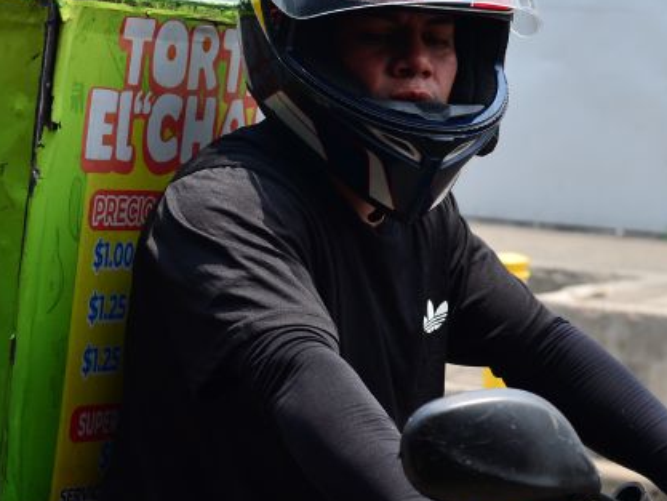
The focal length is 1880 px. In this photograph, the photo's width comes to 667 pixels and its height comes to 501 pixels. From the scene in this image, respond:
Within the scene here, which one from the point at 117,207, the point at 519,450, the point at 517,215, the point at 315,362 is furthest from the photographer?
the point at 517,215

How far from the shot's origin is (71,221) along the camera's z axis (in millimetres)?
2605

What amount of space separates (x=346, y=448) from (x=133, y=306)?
46 centimetres

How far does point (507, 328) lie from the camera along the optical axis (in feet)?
9.69

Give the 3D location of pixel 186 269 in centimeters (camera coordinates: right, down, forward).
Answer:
(-19, 2, 240)

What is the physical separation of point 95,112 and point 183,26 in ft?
0.80

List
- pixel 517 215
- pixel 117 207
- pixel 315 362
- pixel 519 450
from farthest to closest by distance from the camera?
1. pixel 517 215
2. pixel 117 207
3. pixel 315 362
4. pixel 519 450

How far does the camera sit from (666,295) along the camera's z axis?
9.40 metres

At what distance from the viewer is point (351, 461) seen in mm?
2189

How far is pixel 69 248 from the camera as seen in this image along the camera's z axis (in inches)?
103

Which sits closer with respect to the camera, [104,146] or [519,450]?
[519,450]

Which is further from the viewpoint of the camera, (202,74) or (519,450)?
(202,74)

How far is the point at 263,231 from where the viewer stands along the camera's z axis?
243 centimetres

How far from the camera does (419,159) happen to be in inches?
100

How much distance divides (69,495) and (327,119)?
2.15ft

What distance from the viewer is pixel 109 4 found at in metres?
2.61

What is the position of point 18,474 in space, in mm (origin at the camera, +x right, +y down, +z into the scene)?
(-438, 311, 2600)

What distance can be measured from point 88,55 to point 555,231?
35.8 feet

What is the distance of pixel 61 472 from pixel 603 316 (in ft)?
19.7

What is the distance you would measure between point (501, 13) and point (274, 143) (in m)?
0.36

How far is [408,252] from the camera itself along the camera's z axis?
272 centimetres

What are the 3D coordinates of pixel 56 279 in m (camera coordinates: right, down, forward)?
(-0.38, 0.04, 2.60)

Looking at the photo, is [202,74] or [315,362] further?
[202,74]
